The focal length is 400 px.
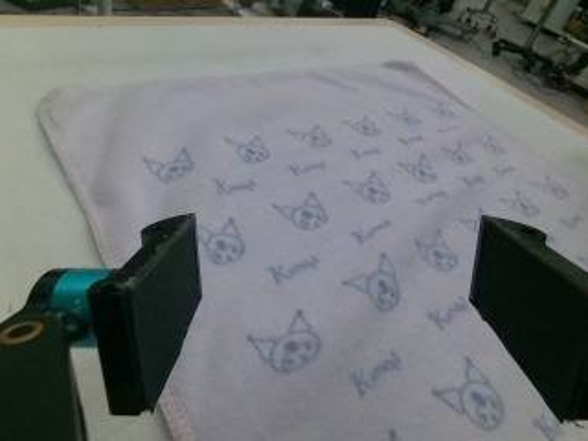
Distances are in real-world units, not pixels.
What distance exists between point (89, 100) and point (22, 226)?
114 millimetres

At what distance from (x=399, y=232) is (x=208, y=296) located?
11.8 centimetres

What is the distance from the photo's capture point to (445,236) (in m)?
0.238

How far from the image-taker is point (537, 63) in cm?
306.4

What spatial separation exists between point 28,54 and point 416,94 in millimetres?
327

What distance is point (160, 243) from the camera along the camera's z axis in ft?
0.274

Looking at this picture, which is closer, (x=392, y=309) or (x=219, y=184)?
(x=392, y=309)

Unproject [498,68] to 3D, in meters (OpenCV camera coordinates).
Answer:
(1.481, -1.095, 2.846)

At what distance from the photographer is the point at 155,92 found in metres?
0.278

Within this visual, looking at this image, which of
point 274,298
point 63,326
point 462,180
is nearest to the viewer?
point 63,326

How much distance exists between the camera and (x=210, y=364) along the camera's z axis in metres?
0.148

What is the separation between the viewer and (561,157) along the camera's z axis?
0.368 meters

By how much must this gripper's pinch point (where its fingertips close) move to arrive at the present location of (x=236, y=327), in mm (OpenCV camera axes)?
(-34, 36, 49)

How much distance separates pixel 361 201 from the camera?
24.3 cm

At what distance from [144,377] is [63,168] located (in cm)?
17.2

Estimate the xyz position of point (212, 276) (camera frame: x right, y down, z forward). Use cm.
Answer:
(-3.6, 2.5, 17.7)

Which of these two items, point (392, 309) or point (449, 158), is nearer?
point (392, 309)

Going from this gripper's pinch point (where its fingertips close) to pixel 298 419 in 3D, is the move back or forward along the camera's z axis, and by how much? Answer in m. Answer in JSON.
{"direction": "forward", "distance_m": 0.028}

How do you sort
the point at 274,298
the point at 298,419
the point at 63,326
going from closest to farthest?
the point at 63,326
the point at 298,419
the point at 274,298

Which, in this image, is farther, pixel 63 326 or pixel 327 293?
pixel 327 293

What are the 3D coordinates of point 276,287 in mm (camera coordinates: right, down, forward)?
(-8, 30, 181)

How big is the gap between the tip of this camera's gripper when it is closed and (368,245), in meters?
0.107

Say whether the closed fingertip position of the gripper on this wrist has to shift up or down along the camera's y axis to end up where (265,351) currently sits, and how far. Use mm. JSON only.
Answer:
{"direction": "down", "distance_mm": 44}

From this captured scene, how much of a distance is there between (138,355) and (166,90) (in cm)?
25.3

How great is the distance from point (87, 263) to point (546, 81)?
3528 mm

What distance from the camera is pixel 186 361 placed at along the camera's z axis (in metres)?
0.147

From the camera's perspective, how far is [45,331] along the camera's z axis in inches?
2.46
